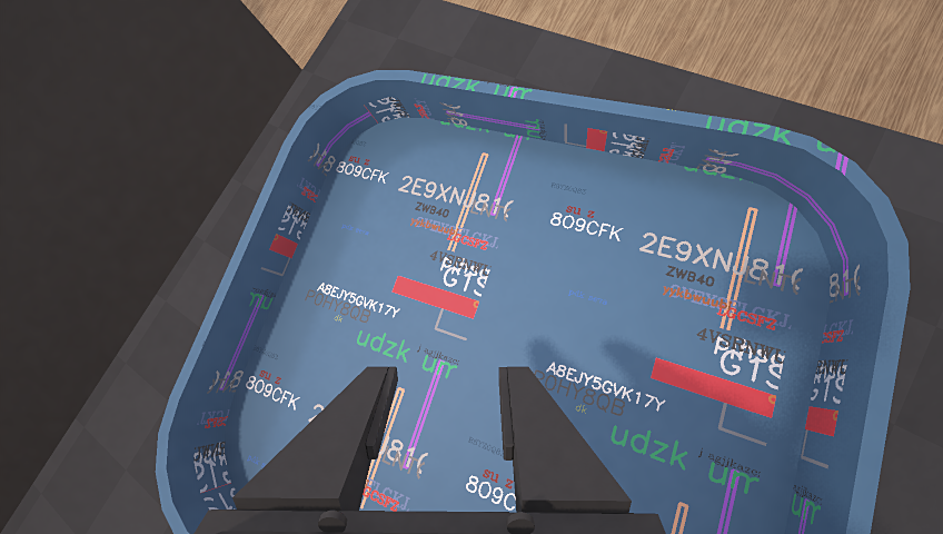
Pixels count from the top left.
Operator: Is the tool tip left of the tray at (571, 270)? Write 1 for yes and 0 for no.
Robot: 1
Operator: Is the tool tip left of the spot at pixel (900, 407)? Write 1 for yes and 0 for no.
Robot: 1
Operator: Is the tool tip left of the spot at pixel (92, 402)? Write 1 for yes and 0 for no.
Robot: 0
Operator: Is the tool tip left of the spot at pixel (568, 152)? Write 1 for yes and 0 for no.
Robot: 1
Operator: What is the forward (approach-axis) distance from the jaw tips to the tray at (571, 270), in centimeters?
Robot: 10.5 cm in the pointing direction.
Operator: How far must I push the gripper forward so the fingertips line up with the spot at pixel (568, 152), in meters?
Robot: 0.151 m ahead.
